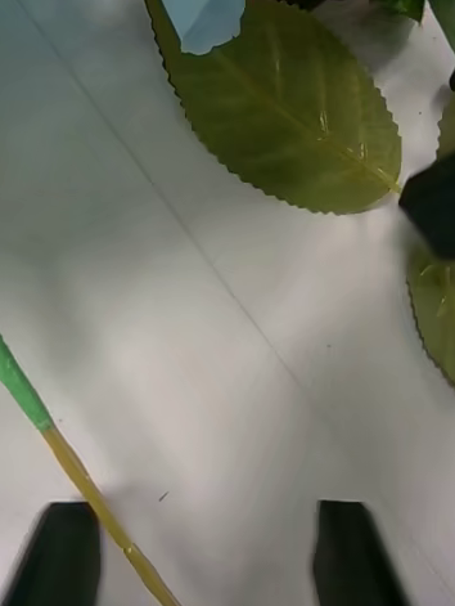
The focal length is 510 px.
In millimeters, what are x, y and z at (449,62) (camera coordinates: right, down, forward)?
(69, -75, 153)

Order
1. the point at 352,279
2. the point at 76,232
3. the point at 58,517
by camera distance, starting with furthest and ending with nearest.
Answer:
the point at 352,279 > the point at 76,232 > the point at 58,517

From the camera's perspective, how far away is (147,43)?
0.405 feet

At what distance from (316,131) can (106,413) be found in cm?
8.6

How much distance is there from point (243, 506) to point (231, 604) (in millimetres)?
22

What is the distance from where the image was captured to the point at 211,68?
0.119 m

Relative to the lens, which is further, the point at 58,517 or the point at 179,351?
the point at 179,351

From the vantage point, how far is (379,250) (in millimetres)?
141

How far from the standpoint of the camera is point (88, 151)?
11.7cm

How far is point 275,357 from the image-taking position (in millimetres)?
129

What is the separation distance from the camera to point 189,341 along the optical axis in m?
0.122

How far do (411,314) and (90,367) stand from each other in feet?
0.287

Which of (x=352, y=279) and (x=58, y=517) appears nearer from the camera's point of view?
(x=58, y=517)

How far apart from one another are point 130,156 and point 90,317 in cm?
4.0

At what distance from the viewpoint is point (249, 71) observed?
119mm

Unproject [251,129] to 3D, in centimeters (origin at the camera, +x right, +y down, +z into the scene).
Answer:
(0.6, -4.4, 12.4)

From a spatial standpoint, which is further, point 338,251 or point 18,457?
point 338,251

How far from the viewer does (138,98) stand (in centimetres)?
12.2

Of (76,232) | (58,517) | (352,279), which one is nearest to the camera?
(58,517)

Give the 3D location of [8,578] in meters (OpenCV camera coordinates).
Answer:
(-0.046, 0.057, 0.107)

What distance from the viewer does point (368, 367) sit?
13.7 centimetres

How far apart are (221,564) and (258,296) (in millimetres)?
63

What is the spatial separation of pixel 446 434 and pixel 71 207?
4.58 inches
